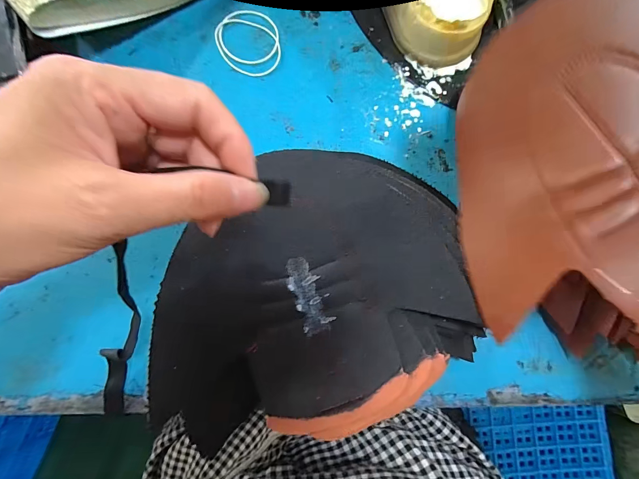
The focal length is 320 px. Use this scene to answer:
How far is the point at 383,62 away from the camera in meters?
0.296

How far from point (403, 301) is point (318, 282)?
5.8 cm

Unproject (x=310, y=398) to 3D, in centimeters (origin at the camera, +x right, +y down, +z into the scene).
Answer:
(-0.5, 9.7, 19.2)

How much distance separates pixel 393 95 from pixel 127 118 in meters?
0.237

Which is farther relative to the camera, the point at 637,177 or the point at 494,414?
the point at 494,414

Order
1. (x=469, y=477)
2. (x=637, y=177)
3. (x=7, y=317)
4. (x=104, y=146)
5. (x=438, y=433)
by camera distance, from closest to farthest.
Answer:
1. (x=104, y=146)
2. (x=637, y=177)
3. (x=7, y=317)
4. (x=469, y=477)
5. (x=438, y=433)

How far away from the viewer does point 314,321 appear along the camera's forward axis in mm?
202

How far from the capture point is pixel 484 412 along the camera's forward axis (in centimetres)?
65.2

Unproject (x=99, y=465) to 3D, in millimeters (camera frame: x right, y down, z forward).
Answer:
(-586, 605, 855)

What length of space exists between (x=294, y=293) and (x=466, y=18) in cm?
25.5

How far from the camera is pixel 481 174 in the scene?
0.199 metres

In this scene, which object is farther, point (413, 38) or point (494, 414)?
point (494, 414)

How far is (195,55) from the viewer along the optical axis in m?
0.283

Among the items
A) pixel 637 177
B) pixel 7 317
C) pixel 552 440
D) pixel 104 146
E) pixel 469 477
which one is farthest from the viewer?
pixel 552 440

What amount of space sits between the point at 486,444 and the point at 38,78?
83.1 cm

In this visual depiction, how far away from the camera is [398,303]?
20.8 centimetres

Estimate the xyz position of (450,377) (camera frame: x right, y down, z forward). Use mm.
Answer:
(108, 114, 255)

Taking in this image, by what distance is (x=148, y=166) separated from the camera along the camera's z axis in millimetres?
153

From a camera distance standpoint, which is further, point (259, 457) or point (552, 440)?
point (552, 440)

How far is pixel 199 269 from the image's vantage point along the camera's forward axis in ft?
0.666

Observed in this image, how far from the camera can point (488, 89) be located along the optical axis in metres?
0.192

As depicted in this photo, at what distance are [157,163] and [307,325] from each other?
0.407ft

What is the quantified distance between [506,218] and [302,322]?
0.468 feet
